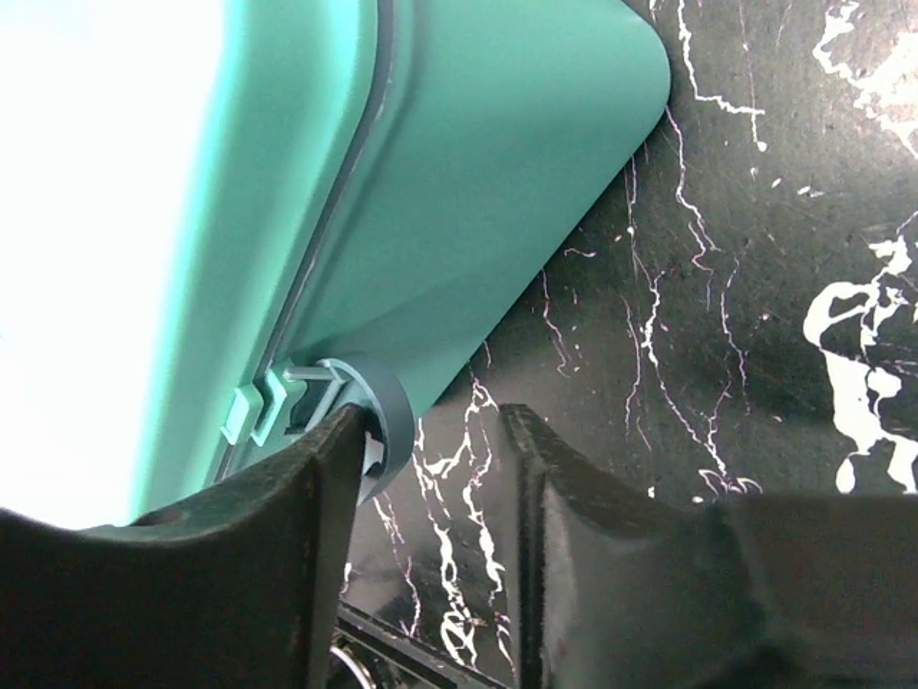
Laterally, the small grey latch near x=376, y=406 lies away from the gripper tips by 0.5 in to the left.
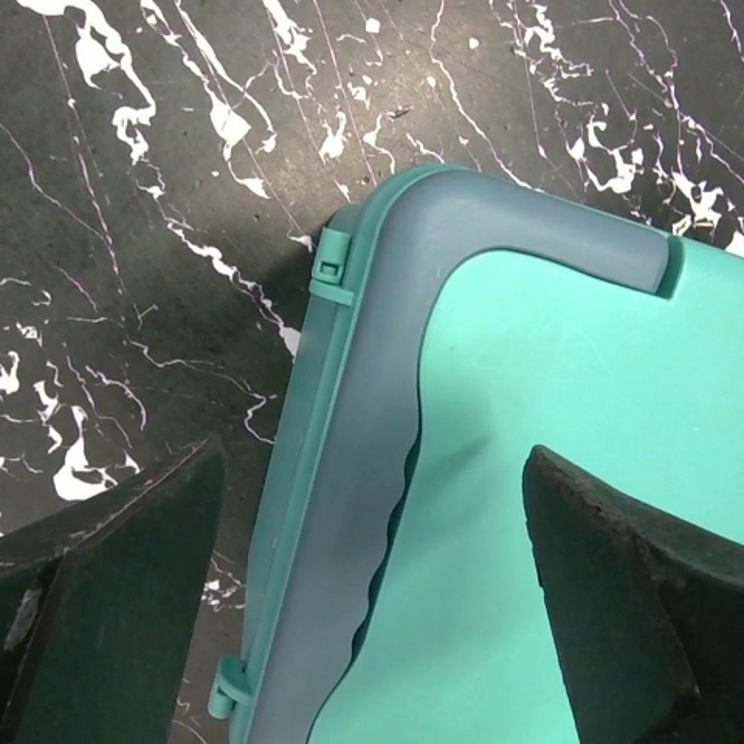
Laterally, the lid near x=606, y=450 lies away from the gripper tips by 2.6 in to the right.
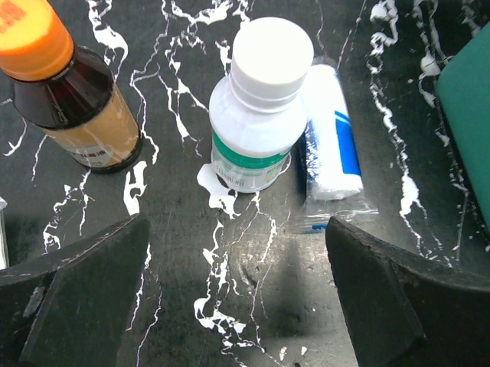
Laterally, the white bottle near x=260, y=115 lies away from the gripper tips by 0.4 in to the right.
